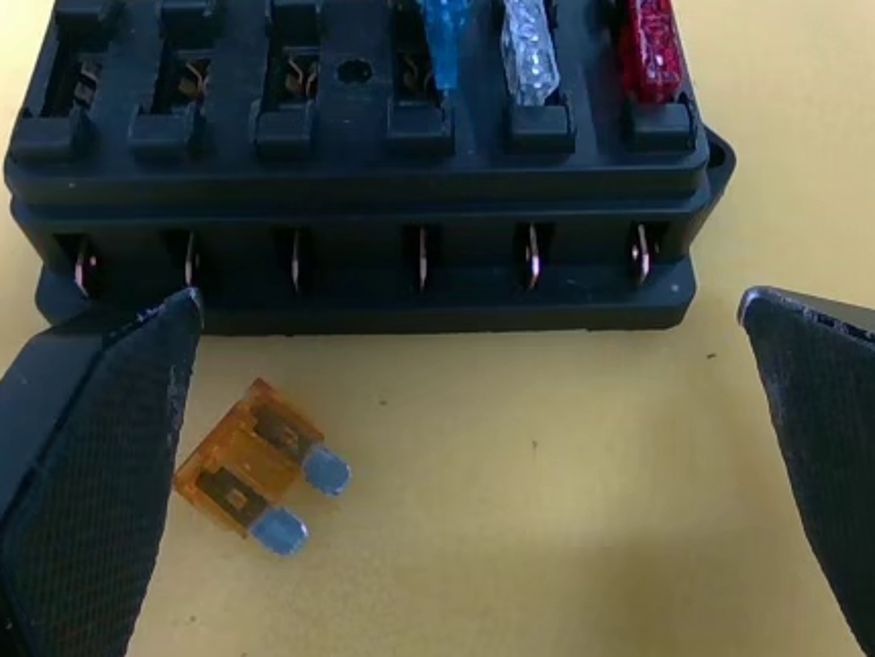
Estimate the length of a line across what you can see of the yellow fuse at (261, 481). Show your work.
Actual span ≈ 1.7 cm
Edges: (224, 524), (311, 424)
Span in pixels = √((311 − 224)² + (524 − 424)²) = 133 px
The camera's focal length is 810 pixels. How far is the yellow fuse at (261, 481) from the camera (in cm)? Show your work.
Depth = focal length × actual span ÷ span in pixels = 810 × 1.7 ÷ 133 = 10.4 cm
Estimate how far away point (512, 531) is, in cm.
10.2
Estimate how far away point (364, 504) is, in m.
0.10
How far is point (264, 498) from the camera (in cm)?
10.4
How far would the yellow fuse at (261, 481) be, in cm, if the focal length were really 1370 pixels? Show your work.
Depth = focal length × actual span ÷ span in pixels = 1370 × 1.7 ÷ 133 = 17.5 cm
